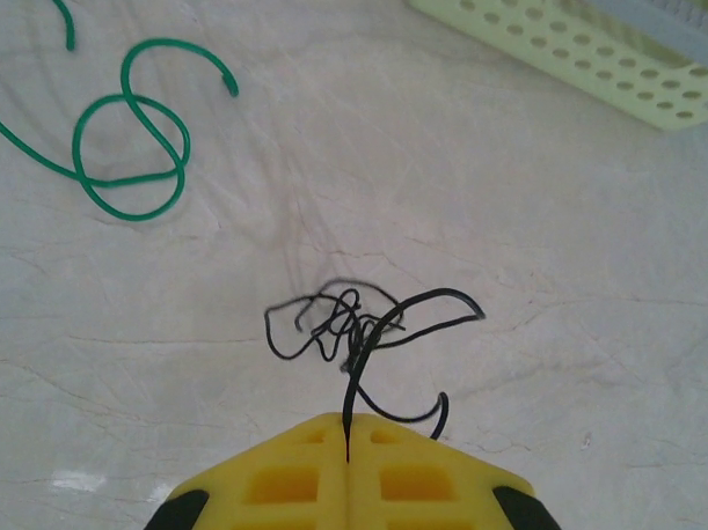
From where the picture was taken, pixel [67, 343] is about nineteen centimetres away.
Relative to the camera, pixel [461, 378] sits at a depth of twenty-four centimetres.
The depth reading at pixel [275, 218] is twenty-two centimetres.
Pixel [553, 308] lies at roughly twenty-six centimetres from the camera.
